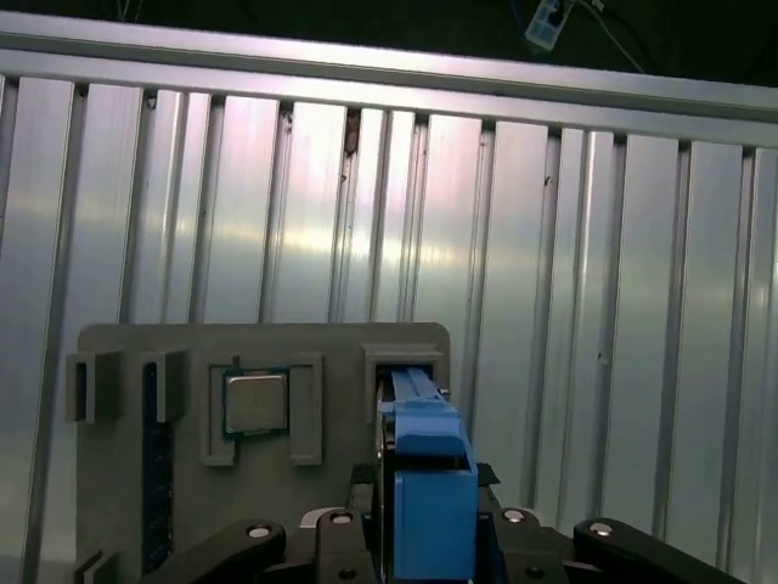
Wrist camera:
Which one is farther, camera-wise: the disk near (419,415) or the holder near (135,353)? -> holder
I'd like the distance from the camera to the processor chip near (257,403). (Unit: centimeters) Number only. -> 25.8
How wide is the processor chip near (257,403), so I know how far to open the claw, in centimeters? Number only. -> 3.2
